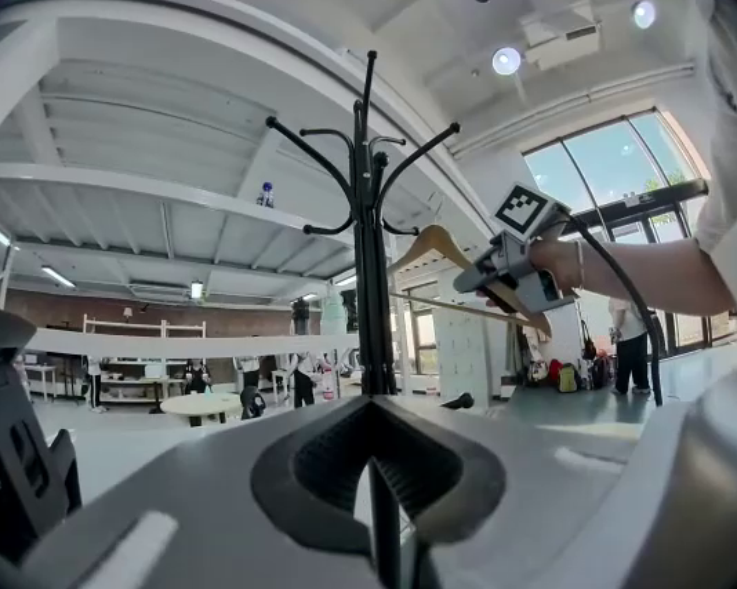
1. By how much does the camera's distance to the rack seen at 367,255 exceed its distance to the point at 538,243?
0.4 feet
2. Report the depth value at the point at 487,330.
11.1 feet
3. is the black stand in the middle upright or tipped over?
upright
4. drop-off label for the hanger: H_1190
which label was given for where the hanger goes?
The hanger goes to H_1190.
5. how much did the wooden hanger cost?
Can't tell the hanger's price from the photo.
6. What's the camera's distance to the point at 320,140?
4.2 feet
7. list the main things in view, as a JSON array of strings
["coat rack", "hanger", "handheld gripper with square marker", "arm", "round table", "shelves", "bags", "people", "windows", "ceiling lights"]
